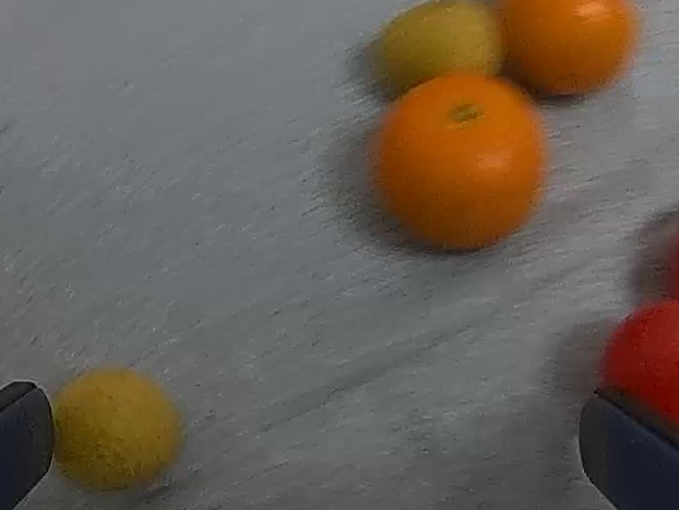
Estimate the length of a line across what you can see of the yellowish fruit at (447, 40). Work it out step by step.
Actual size ≈ 3.2 cm
Edge pixels: (369, 57), (497, 30)
Size in the image = √((497 - 369)² + (57 - 30)²) = 131 px
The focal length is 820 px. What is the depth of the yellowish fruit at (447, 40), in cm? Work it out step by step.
Distance = focal length × actual size / size in the image = 820 × 3.2 / 131 = 20.0 cm
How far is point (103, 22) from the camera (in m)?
0.218
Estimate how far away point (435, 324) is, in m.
0.173
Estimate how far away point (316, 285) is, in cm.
17.9
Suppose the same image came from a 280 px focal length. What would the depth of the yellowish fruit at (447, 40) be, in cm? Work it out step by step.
Distance = focal length × actual size / size in the image = 280 × 3.2 / 131 = 6.8 cm
